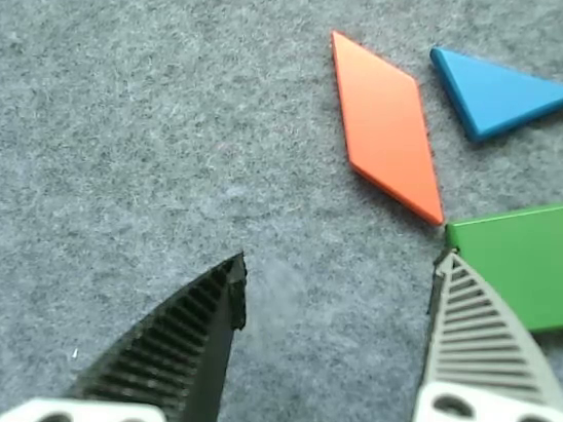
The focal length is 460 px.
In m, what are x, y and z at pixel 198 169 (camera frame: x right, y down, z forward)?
(-0.030, -0.015, 0.166)

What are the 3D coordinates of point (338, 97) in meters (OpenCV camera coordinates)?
(0.020, -0.040, 0.163)

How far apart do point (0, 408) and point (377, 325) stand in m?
0.135

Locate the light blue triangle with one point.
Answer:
(497, 91)

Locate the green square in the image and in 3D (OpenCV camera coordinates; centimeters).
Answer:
(528,262), at (7.0, 1.5, 13.5)

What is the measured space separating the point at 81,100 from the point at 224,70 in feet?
0.192

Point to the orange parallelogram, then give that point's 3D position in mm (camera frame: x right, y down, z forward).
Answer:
(386, 126), at (34, -27, 148)

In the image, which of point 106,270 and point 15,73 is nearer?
point 106,270

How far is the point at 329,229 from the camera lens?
15.5 cm

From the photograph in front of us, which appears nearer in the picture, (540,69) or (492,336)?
(492,336)

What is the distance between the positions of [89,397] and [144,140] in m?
0.112

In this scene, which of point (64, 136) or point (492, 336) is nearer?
point (492, 336)

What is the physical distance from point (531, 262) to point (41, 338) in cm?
16.3

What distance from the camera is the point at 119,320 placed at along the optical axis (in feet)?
0.530

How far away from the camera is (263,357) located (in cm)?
15.2

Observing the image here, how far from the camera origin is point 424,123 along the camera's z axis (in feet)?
0.513

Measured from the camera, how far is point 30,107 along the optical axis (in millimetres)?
184

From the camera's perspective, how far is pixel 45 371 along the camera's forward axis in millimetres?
163

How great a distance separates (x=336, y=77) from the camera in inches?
6.47

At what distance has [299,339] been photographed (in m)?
0.151
